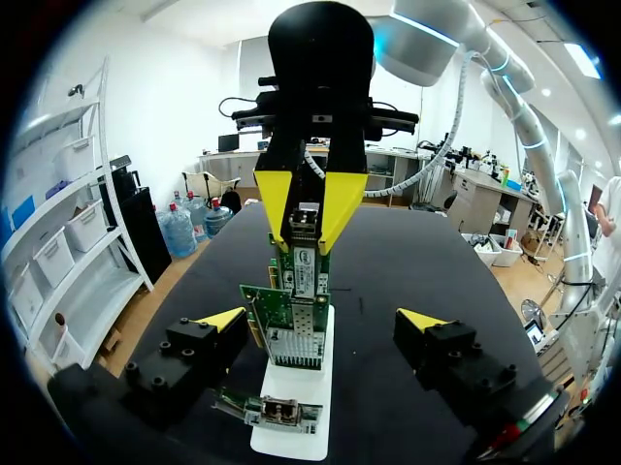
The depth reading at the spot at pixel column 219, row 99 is 7.6 feet.
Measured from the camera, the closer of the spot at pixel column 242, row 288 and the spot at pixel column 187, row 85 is the spot at pixel column 242, row 288.
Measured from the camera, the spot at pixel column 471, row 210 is 5.0 feet away.
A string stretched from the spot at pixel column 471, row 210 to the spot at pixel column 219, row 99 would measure 11.7 feet.
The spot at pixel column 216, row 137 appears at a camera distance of 8.3 feet.
